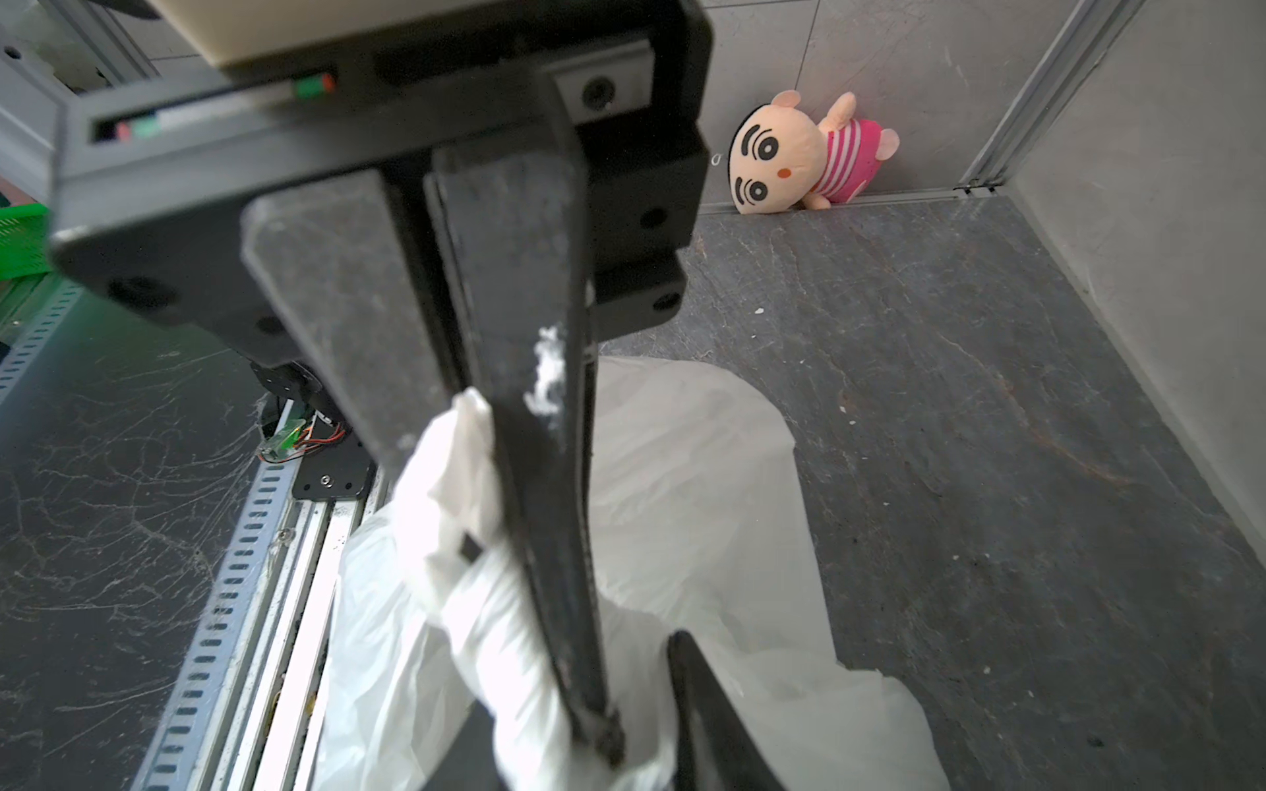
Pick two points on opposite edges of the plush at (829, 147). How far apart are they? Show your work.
Actual span ≈ 19.5 cm
Edges: (729, 155), (899, 142)
Span in the image = sqrt((899 - 729)^2 + (155 - 142)^2) = 170 px
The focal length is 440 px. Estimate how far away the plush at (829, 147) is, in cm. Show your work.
Distance = focal length * actual span / span in the image = 440 * 19.5 / 170 = 50.5 cm
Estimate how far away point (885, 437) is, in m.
0.400
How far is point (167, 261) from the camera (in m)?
0.064
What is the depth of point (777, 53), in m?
0.486
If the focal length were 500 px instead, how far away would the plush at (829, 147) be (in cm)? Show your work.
Distance = focal length * actual span / span in the image = 500 * 19.5 / 170 = 57.4 cm
